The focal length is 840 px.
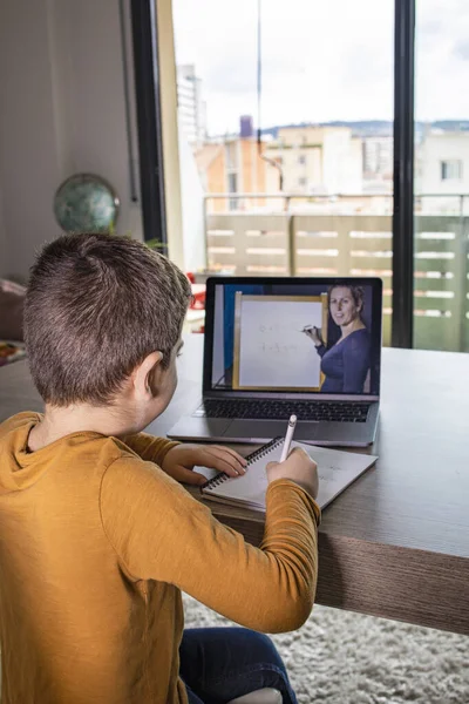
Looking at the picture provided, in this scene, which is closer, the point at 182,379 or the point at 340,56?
the point at 182,379

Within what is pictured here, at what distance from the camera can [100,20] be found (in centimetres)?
432

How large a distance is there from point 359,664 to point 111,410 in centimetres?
122

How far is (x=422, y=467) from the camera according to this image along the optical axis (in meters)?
1.30

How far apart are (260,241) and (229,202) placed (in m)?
0.27

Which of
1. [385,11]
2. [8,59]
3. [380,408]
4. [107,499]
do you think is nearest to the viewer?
[107,499]

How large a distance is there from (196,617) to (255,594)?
1.36m

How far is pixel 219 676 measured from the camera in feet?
3.97

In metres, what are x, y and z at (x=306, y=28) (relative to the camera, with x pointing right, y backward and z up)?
(0.34, -3.98, 1.54)

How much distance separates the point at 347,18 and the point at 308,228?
100cm

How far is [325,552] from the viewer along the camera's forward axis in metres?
1.10

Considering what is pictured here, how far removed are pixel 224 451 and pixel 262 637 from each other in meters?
0.29

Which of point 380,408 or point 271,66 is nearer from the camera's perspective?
point 380,408

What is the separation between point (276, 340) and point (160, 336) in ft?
2.31

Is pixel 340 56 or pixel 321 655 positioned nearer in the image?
pixel 321 655

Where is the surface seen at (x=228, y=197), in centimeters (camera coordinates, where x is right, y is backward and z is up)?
(-3, -446, 82)

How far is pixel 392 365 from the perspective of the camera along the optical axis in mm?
1917

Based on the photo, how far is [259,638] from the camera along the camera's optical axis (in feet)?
4.15

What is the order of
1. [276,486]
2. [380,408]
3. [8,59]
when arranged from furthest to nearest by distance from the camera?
[8,59], [380,408], [276,486]

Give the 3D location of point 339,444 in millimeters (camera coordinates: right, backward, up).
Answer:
(175, -1396, -153)

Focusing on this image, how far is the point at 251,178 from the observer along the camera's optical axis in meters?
4.34

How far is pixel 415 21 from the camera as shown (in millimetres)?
3711

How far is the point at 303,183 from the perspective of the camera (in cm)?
421
